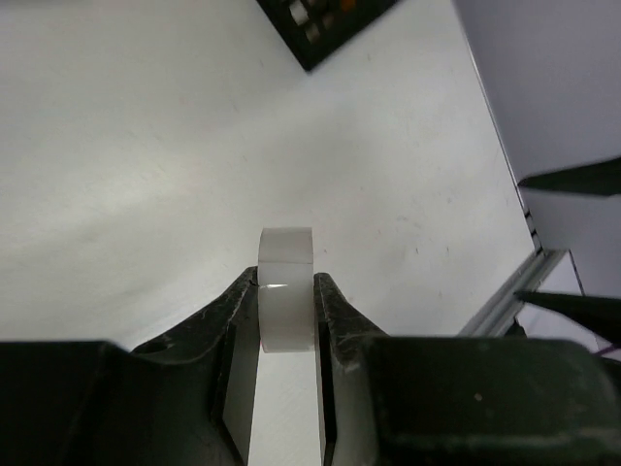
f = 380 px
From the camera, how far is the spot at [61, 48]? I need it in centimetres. Roughly 23.6 cm from the viewpoint.
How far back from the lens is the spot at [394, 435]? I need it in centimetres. I'd say 3.5 cm.
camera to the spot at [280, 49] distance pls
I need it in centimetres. Maybe 33.2 cm.
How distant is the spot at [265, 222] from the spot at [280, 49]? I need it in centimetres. Straight line: 15.7 cm.
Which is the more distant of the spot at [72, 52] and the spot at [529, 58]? That would be the spot at [529, 58].
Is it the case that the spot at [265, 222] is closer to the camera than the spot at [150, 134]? no
